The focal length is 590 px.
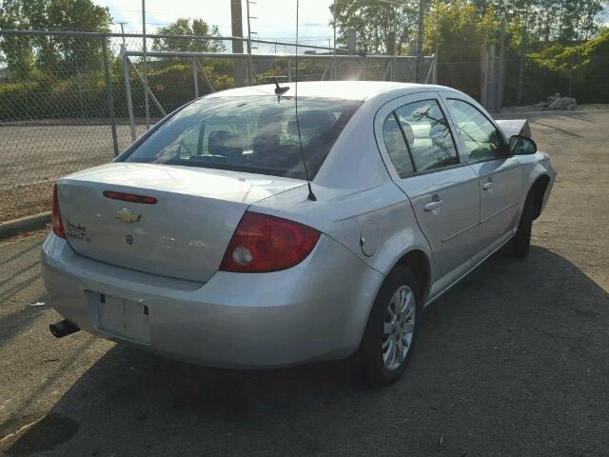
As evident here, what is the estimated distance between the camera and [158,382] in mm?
3230

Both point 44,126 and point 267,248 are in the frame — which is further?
point 44,126

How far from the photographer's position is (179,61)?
32.4 feet

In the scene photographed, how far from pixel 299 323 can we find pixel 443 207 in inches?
54.9

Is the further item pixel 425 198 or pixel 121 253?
pixel 425 198

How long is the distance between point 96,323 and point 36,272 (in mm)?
2472

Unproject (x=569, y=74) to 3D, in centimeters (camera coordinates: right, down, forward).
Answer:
(1285, -745, 2852)

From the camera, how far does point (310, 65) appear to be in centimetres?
1266

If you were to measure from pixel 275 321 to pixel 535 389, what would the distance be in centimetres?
156

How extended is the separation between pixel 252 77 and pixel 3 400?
723 centimetres

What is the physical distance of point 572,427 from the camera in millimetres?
2768

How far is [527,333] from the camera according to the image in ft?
12.5

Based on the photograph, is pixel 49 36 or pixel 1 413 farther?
pixel 49 36

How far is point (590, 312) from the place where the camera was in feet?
13.5

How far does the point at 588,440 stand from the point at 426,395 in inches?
30.3

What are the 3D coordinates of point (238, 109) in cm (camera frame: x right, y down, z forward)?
(-40, -73, 358)

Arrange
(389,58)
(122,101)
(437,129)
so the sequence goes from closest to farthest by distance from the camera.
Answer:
(437,129)
(122,101)
(389,58)

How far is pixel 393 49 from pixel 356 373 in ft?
53.9

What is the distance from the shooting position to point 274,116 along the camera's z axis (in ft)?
11.1

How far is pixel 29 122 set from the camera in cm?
1077

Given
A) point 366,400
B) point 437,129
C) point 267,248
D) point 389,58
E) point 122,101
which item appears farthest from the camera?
point 389,58

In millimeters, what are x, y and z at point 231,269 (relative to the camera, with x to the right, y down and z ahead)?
(-313, 178, 2531)

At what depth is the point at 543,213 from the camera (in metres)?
7.00
